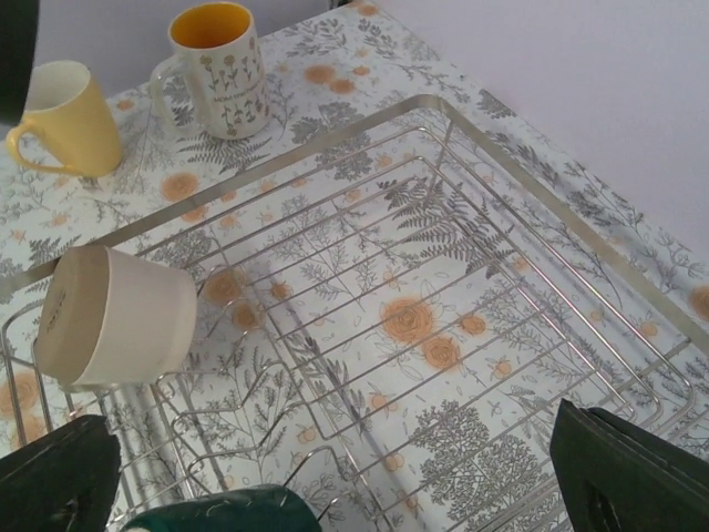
Q1. I'm trying to figure out if the yellow cup at 72,116 or the cream cup at 112,315 is closer to the camera. Which?
A1. The cream cup

Q2. In terms of depth, which comes first from the camera: the dish rack at 582,235 or the point at 263,130?
A2. The dish rack at 582,235

Q3. Between the white flower-printed cup at 224,72 and the point at 252,505, which is nearer the lens?
A3. The point at 252,505

Q4. Work out whether the point at 391,98 or the point at 373,344 is the more distant one.
A4. The point at 391,98

Q5. In terms of depth, which comes first from the camera: the point at 536,324 or the point at 227,163?
A5. The point at 536,324

